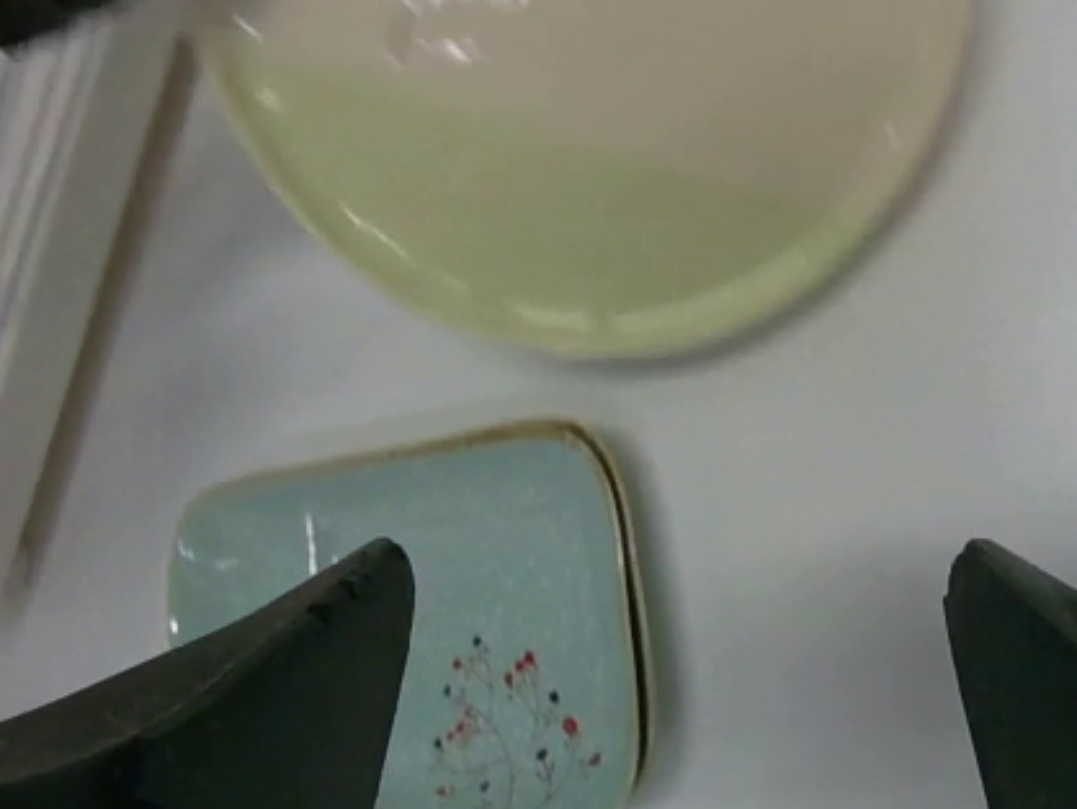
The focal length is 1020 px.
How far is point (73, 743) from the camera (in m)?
0.08
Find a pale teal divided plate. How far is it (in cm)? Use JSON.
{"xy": [519, 735], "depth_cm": 34.7}
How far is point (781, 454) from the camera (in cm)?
32.4
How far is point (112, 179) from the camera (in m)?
0.47
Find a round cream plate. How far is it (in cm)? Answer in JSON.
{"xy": [601, 65], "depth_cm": 28.3}
